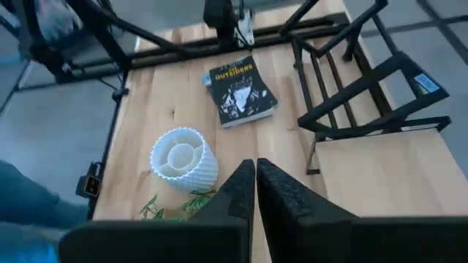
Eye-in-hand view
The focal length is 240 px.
Q1. I'm wondering whether the dark book at x=246, y=101 is less wide than 6.6 cm.
A1. No

Q2. Compute the depth of the dark book at x=246, y=101 in camera coordinates.
A2. 64.5 cm

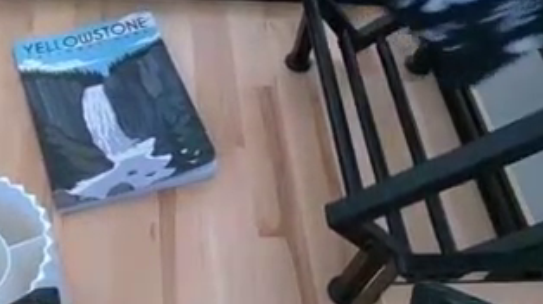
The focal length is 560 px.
Q3. Compute the depth of the dark book at x=127, y=145 in camera coordinates.
A3. 52.9 cm

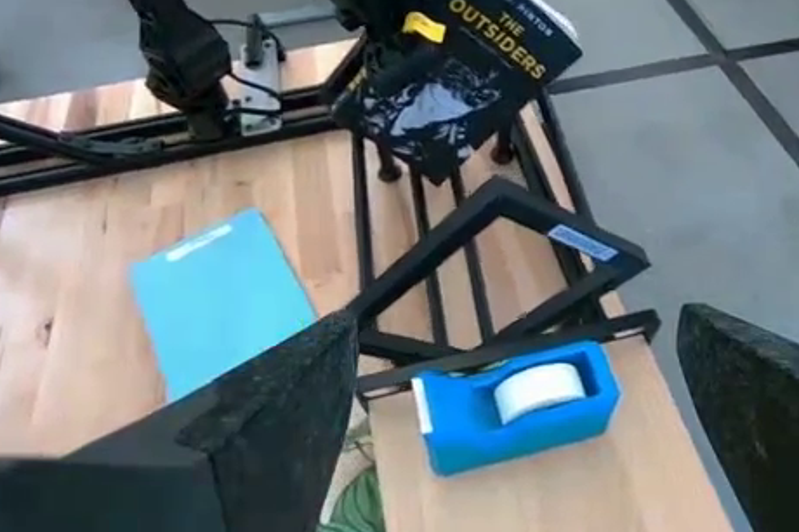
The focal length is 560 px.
Q4. Compute the depth of the blue tape dispenser at x=499, y=414 in camera coordinates.
A4. 35.0 cm

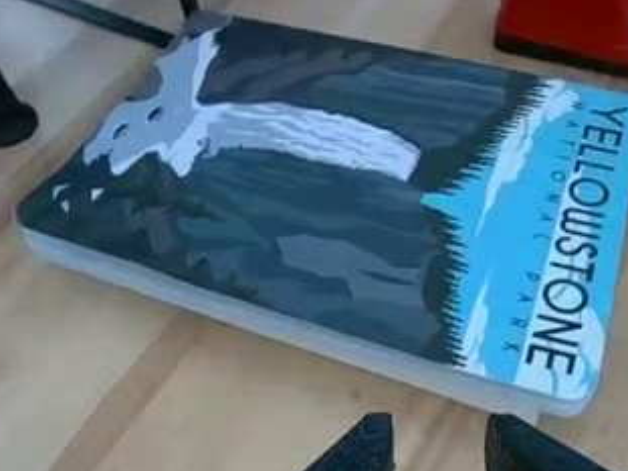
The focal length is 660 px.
Q5. Compute the depth of the book at x=362, y=195 in camera coordinates.
A5. 25.0 cm

